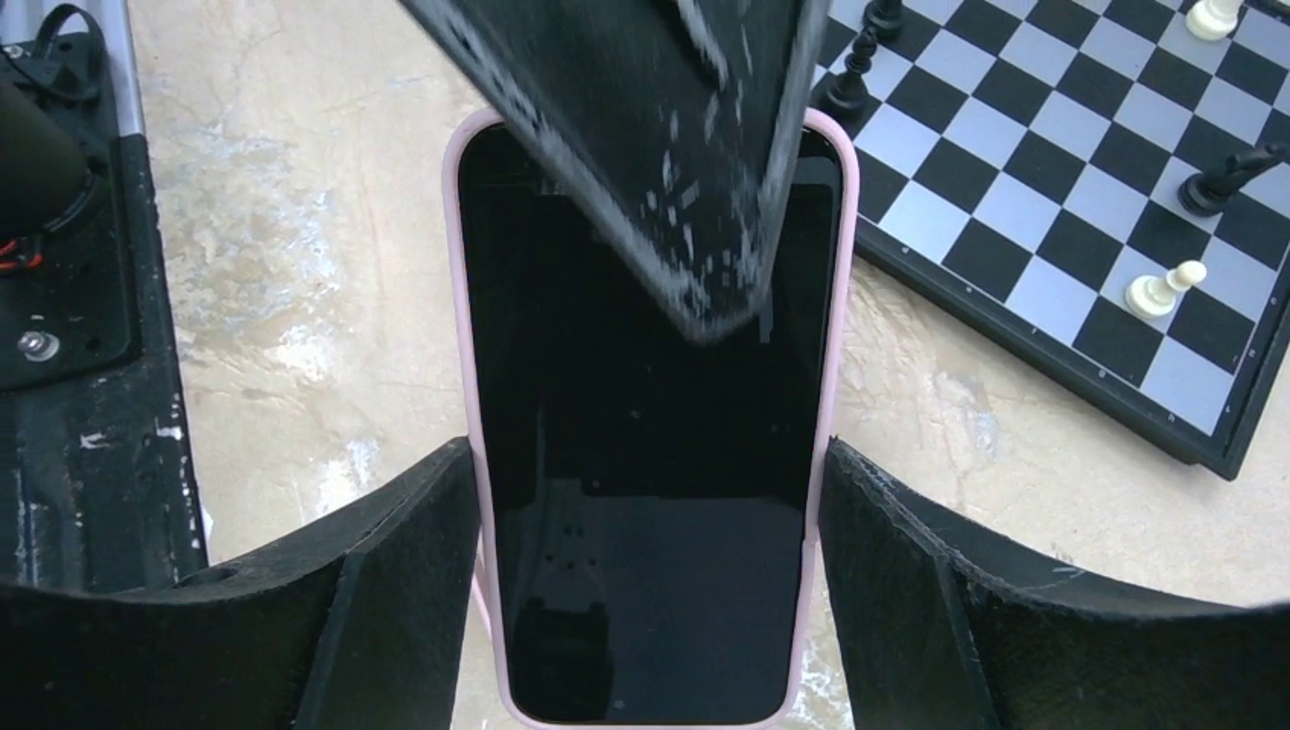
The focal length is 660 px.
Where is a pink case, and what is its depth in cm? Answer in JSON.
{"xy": [835, 137], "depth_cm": 11.4}
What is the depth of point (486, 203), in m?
0.12
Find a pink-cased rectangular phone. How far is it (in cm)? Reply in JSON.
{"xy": [610, 700], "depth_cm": 16.5}
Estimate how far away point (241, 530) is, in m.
0.28
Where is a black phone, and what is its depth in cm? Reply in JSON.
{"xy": [651, 437], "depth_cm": 13.5}
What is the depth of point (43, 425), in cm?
28.4
